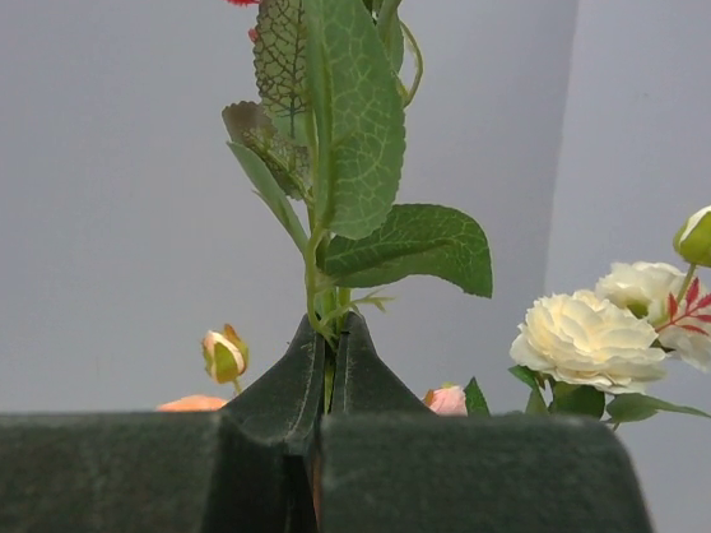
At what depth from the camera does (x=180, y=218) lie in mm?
528

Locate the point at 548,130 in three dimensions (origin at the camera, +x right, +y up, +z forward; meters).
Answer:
(0.234, 0.165, 0.603)

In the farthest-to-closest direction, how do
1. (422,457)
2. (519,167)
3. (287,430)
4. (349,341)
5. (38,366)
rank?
(519,167), (38,366), (349,341), (287,430), (422,457)

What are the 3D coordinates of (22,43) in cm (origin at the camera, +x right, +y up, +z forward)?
(-31.0, 20.7, 45.9)

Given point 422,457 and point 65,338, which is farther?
point 65,338

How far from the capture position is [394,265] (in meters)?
0.118

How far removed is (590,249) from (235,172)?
1.318ft

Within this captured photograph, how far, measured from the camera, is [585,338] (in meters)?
0.236

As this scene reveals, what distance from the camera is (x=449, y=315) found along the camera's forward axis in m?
0.635

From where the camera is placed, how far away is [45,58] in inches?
18.33

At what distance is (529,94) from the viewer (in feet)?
1.930

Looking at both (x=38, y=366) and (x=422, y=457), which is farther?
(x=38, y=366)

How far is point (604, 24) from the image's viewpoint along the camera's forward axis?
53.1 centimetres

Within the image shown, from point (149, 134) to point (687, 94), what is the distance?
510 mm

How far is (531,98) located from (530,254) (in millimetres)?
191

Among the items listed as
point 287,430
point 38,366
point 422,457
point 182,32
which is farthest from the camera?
point 38,366

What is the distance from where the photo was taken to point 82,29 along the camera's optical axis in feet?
1.541

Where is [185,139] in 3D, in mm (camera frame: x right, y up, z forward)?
(-175, 130, 511)

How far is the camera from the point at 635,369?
237 mm

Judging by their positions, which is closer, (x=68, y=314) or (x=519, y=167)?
(x=68, y=314)

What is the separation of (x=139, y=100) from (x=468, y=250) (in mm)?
476

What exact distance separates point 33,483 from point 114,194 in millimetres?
533

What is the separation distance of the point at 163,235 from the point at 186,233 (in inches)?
0.92
